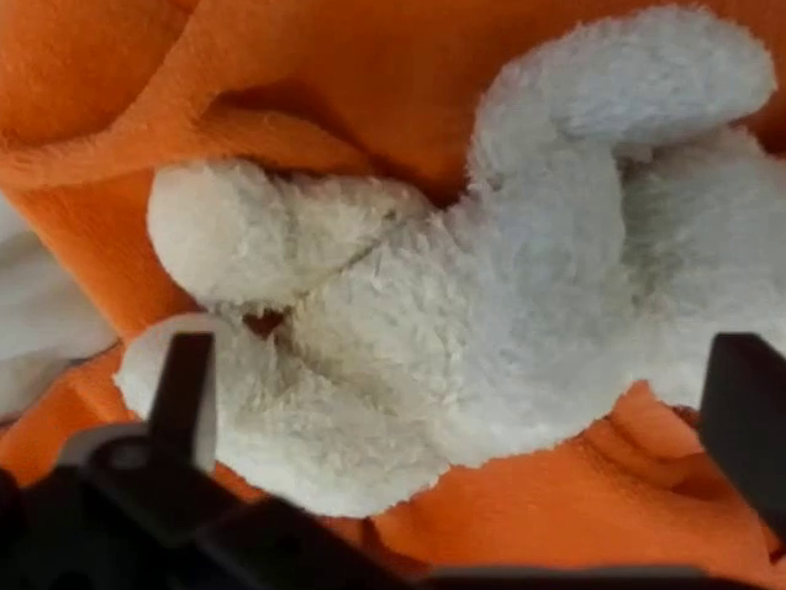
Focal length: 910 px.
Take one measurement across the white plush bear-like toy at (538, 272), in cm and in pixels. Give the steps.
Real size ≈ 9.4 cm
Edges: (486, 91), (584, 429)
Apparent size = √((584 - 486)² + (429 - 91)²) = 352 px
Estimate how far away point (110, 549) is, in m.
0.11
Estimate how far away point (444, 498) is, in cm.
30.9
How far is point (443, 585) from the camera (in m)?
0.10
